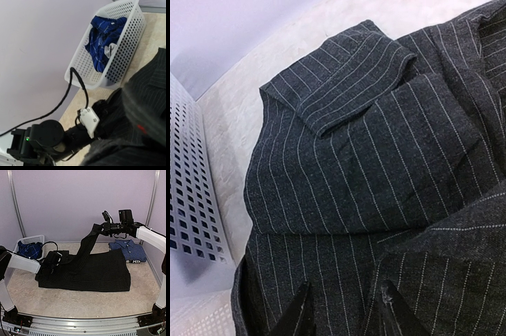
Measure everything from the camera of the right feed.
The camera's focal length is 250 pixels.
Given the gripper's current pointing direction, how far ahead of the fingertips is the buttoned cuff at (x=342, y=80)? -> approx. 12.9 cm
